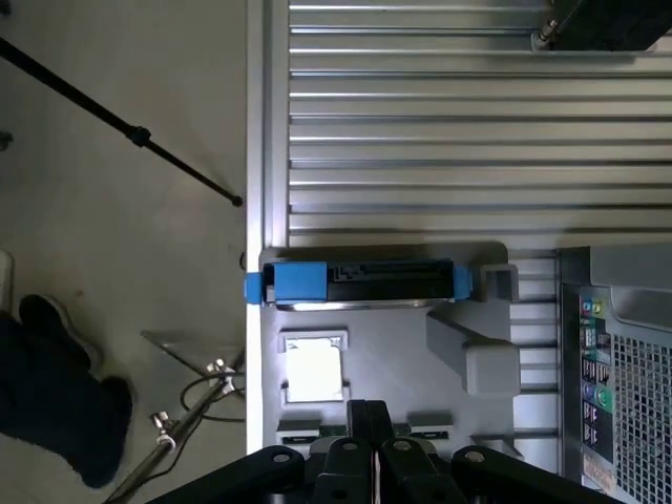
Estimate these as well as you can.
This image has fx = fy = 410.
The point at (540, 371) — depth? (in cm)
36.2 centimetres
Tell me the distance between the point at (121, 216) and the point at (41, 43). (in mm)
592 millimetres
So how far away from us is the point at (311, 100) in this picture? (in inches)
14.5 inches
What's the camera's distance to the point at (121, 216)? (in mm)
1216 millimetres
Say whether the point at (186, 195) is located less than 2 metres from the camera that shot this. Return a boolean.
True
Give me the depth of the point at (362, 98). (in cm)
36.8 centimetres
